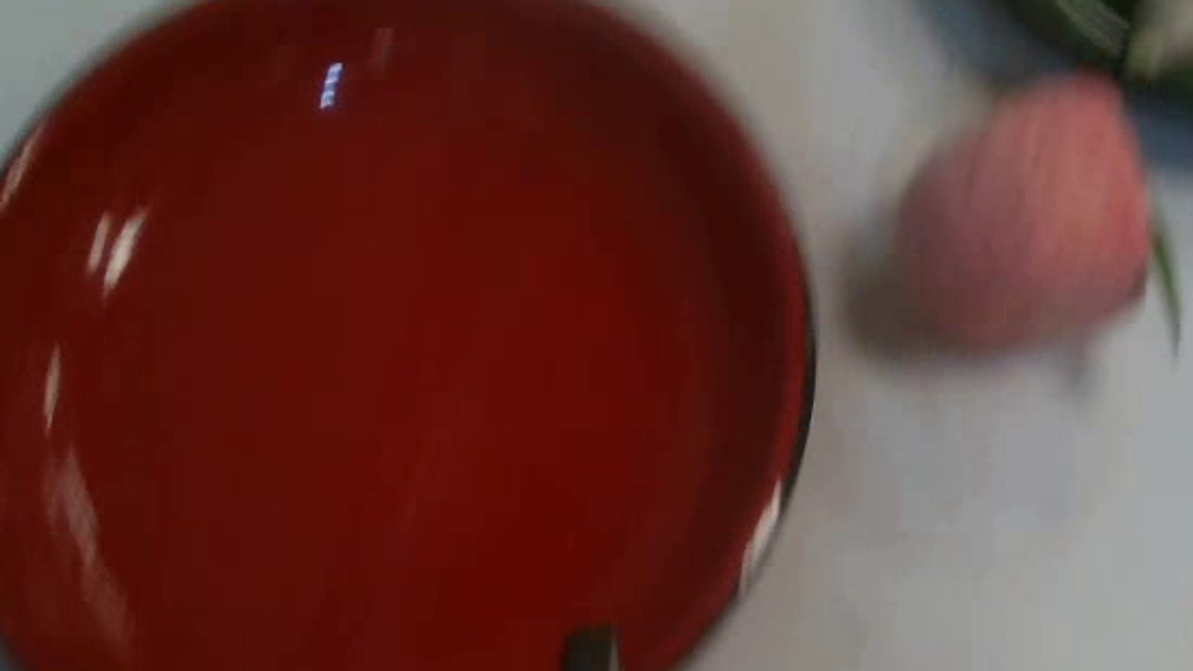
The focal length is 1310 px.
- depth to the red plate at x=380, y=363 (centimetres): 38.8
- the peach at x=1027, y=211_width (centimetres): 6.8
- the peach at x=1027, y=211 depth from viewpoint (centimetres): 34.8
